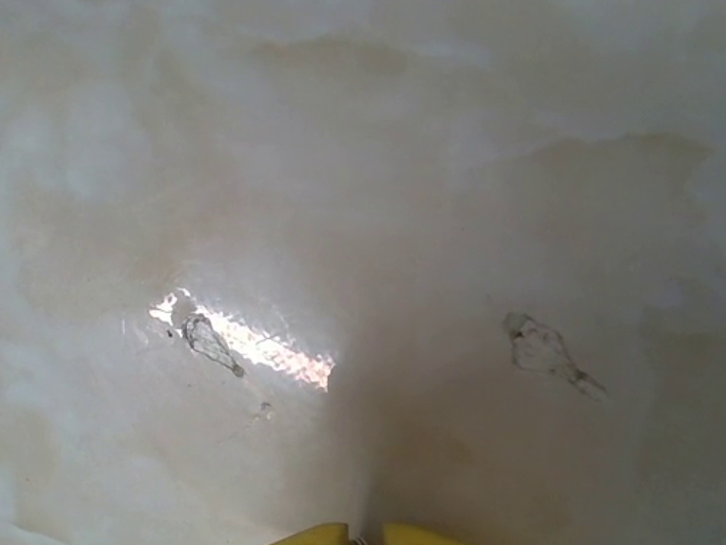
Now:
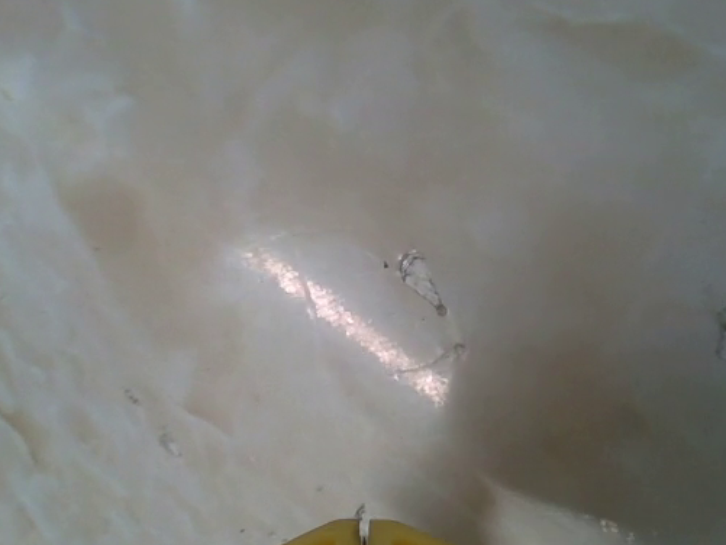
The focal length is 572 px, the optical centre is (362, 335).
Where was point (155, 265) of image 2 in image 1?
out of view
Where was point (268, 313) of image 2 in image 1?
[70, 407]
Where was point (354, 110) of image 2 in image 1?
[92, 175]
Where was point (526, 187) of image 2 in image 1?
[283, 225]
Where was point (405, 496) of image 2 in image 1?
out of view
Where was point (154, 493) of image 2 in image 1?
out of view
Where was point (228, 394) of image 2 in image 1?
[55, 502]
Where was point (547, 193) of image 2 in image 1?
[304, 228]
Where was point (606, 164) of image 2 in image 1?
[353, 186]
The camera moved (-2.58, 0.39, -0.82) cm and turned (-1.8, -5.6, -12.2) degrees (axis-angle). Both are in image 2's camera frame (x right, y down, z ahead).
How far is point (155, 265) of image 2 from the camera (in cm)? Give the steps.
Same point in image 1: out of view, so can't triangulate
Estimated depth ≈ 13.0 cm
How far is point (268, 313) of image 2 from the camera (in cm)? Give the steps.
Same point in image 1: (70, 407)
Lens distortion: small
With the camera's turn undone = (70, 407) rotated by (1.8, 5.6, 12.2) degrees = (131, 332)
Shift in x = 131 - 268 = -137 px
Pixels from centre = 131 - 362 = -231 px
Depth = (focal length · move right - pixels from centre · move ahead) / shift = (572 · (-2.58) - (-231) · (-0.82)) / (-137) = (-1475.76 - 189.42) / (-137) = -1665.18 / (-137) = 12.2 cm
